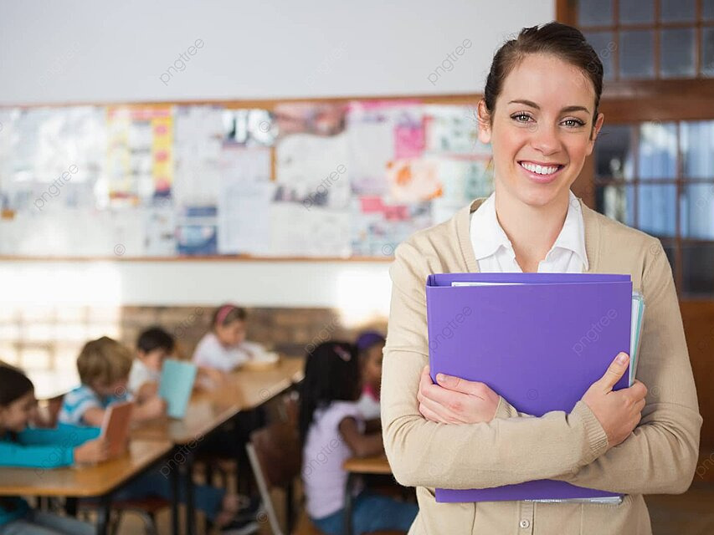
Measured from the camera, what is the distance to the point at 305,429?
11.3 ft

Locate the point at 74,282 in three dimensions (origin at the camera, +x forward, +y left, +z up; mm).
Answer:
(5616, 1774, -97)

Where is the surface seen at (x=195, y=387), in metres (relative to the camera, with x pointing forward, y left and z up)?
(4.42, 0.80, -0.59)

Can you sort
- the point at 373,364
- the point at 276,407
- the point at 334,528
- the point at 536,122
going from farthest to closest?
the point at 276,407 → the point at 373,364 → the point at 334,528 → the point at 536,122

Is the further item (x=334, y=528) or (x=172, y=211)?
(x=172, y=211)

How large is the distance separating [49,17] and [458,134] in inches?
105

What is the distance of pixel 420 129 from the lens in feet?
17.4

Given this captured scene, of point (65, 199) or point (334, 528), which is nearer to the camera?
point (334, 528)

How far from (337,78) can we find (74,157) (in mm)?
1722

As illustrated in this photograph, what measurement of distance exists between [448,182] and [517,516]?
4.21 meters

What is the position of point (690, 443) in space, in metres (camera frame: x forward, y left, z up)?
(1.19, -0.44, -0.23)

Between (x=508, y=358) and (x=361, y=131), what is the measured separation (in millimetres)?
4317

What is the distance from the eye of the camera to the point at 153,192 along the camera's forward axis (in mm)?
5511

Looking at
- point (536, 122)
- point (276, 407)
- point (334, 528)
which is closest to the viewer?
point (536, 122)

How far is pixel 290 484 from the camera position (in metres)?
3.54

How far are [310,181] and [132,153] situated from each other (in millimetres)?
1128

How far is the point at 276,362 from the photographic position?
511cm

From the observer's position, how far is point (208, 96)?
214 inches

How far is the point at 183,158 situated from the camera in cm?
547

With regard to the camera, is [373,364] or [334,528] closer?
[334,528]

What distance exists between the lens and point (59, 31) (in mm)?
5595

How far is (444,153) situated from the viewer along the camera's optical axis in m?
5.29

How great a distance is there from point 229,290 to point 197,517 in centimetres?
161
